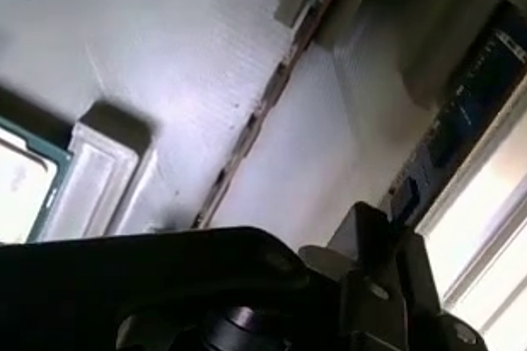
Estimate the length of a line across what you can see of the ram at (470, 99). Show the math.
True size ≈ 4.9 cm
Endpoints: (389, 212), (526, 23)
Size in the image = sqrt((526 - 389)^2 + (212 - 23)^2) = 233 px
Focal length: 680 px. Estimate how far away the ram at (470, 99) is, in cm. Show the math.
Distance = focal length * true size / size in the image = 680 * 4.9 / 233 = 14.3 cm
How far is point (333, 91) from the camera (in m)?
0.177
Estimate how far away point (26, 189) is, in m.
0.176
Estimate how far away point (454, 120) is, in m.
0.142
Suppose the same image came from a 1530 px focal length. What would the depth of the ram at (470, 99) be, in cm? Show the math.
Distance = focal length * true size / size in the image = 1530 * 4.9 / 233 = 32.2 cm
